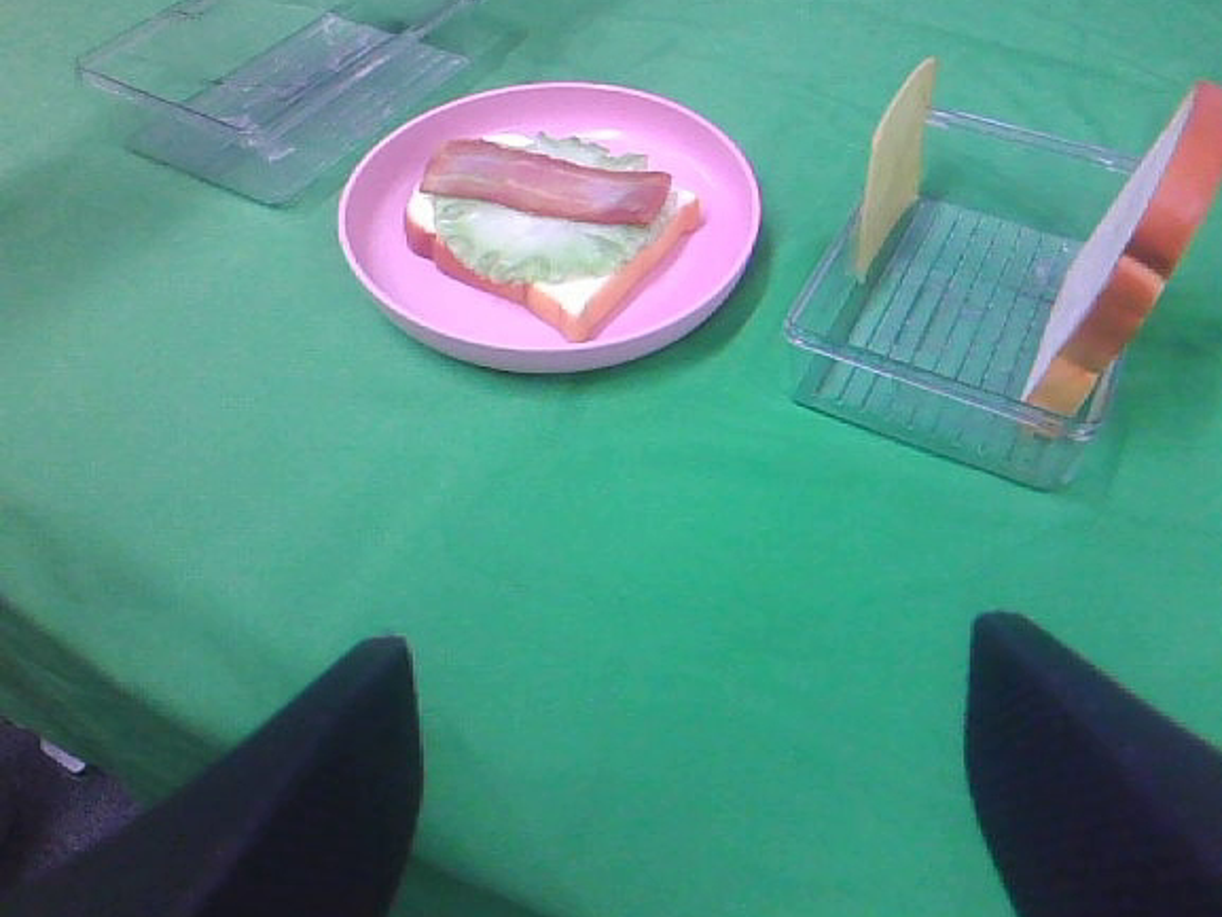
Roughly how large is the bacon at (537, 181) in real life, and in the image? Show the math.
Actual size ≈ 12.0 cm
Edge pixels: (429, 162), (662, 204)
Size in the image = √((662 − 429)² + (204 − 162)²) = 237 px
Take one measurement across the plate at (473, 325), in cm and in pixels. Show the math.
Actual size ≈ 20.1 cm
Edge pixels: (339, 227), (757, 227)
Size in the image = 757 − 339 = 418 px
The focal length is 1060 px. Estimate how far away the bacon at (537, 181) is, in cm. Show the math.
Distance from the camera = focal length × actual size / size in the image = 1060 × 12.0 / 237 = 53.7 cm
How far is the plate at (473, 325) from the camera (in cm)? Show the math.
Distance from the camera = focal length × actual size / size in the image = 1060 × 20.1 / 418 = 51.0 cm
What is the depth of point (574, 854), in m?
0.344
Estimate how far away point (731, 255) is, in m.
0.516
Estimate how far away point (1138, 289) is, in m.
0.392
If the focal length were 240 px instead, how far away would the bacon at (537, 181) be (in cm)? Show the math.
Distance from the camera = focal length × actual size / size in the image = 240 × 12.0 / 237 = 12.2 cm
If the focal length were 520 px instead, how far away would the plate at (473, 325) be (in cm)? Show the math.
Distance from the camera = focal length × actual size / size in the image = 520 × 20.1 / 418 = 25.0 cm
